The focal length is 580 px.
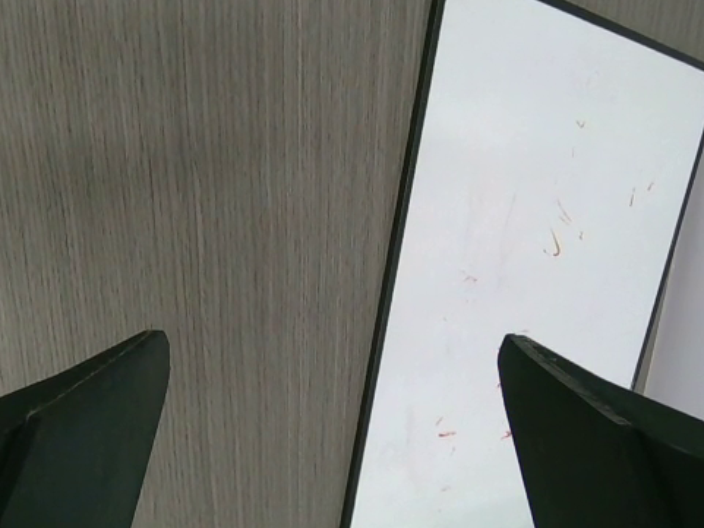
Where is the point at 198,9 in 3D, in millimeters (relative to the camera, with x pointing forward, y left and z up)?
(237, 64, 105)

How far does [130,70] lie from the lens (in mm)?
229

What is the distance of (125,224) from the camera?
24.3cm

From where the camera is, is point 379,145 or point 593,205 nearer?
point 379,145

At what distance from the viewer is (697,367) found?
0.505 m

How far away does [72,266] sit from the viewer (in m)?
0.236

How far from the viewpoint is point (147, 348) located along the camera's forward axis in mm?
130

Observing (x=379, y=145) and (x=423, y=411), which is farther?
(x=423, y=411)

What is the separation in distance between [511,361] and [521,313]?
27.5 centimetres

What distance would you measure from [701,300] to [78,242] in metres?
0.492

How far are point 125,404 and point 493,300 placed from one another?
0.986ft

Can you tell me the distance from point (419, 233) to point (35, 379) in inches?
8.20

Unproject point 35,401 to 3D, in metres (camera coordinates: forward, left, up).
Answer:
(0.092, 0.052, -0.023)

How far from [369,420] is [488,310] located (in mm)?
108

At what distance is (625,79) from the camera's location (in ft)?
1.304

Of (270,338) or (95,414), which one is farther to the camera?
(270,338)

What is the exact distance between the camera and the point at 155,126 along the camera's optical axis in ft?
0.788

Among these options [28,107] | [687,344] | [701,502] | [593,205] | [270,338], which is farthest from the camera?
[687,344]

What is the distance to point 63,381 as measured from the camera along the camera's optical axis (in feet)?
0.338

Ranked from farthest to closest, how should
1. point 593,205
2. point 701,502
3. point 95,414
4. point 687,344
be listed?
point 687,344 → point 593,205 → point 95,414 → point 701,502

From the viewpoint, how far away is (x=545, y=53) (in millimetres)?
349

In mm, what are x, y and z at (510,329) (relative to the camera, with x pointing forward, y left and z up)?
(400, -110, -46)
